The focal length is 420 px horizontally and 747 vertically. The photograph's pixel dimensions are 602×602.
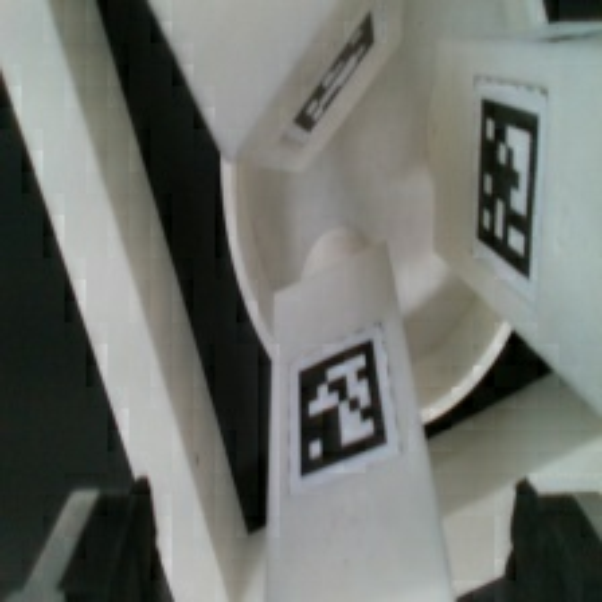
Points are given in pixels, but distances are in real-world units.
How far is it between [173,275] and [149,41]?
0.049 m

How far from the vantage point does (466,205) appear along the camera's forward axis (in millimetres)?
116

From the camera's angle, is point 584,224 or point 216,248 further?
point 216,248

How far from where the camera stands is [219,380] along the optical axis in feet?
0.583

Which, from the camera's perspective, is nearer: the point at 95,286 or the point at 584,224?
the point at 584,224

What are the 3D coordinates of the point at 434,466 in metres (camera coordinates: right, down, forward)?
(0.051, 0.038, 0.168)

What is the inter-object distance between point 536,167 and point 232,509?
0.136 meters

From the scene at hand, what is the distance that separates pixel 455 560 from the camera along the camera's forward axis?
15.2cm

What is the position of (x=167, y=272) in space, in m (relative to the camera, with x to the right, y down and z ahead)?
(-0.053, -0.005, 0.164)

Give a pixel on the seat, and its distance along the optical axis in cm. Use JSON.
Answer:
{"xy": [463, 318], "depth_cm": 15.7}

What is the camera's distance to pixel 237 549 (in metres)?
0.175

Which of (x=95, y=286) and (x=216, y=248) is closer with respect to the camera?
(x=95, y=286)

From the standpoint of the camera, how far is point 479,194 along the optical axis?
110 mm

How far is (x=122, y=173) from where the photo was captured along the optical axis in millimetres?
147

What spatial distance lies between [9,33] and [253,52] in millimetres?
101

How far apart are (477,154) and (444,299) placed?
0.053 metres

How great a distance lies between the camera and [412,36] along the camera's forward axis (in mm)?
145

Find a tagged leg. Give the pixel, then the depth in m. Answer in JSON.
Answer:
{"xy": [339, 404], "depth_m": 0.105}

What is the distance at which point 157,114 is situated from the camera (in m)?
0.159
